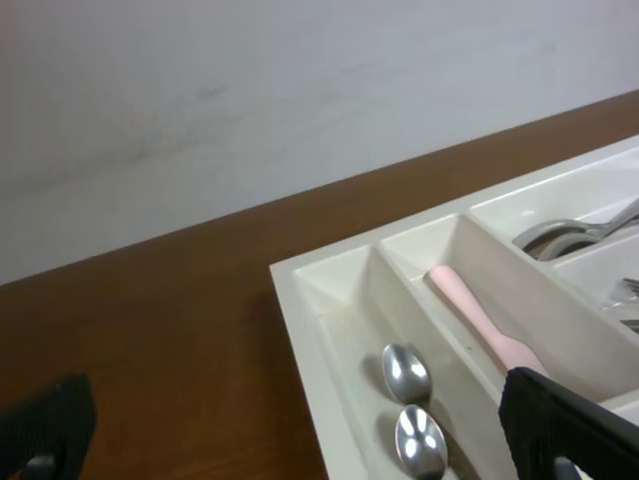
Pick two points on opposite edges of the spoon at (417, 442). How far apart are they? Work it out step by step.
True span ≈ 2.6 cm
Opposite edges: (396, 442), (445, 442)
Apparent span = 445 - 396 = 49 px
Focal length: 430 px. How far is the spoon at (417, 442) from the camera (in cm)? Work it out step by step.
Depth = focal length × true span / apparent span = 430 × 2.6 / 49 = 22.8 cm
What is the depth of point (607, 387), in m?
0.246
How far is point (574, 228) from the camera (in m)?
0.366
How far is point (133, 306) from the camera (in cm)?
48.1
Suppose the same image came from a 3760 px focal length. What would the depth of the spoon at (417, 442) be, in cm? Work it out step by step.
Depth = focal length × true span / apparent span = 3760 × 2.6 / 49 = 199.5 cm
